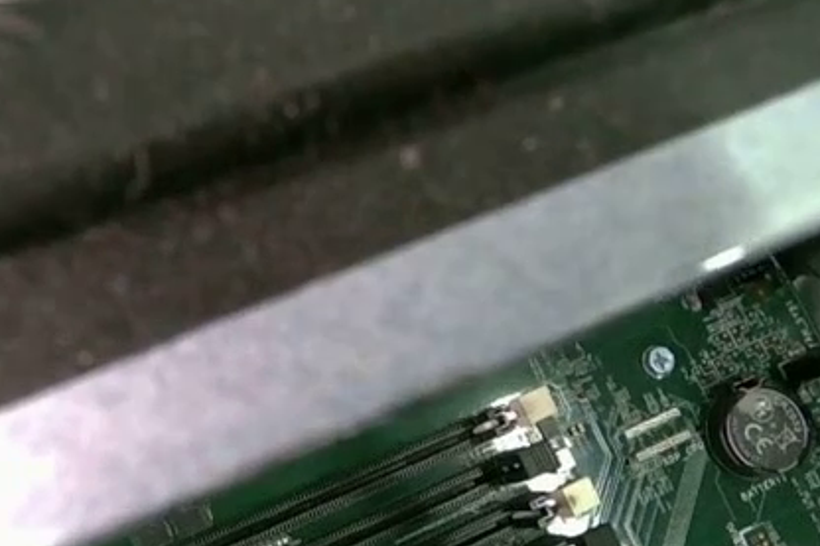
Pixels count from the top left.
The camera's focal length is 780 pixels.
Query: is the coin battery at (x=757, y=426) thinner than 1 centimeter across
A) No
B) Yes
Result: A
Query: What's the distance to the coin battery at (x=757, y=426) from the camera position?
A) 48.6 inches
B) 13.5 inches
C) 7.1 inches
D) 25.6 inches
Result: C
